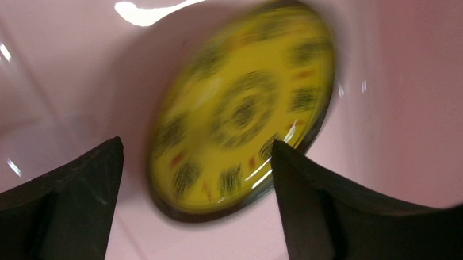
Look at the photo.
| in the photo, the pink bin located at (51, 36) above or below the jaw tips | above |
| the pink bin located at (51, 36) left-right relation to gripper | left |
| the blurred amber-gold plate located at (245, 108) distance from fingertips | 46 millimeters |
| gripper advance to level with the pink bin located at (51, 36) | 44 millimeters |
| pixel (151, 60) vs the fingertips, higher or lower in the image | higher |
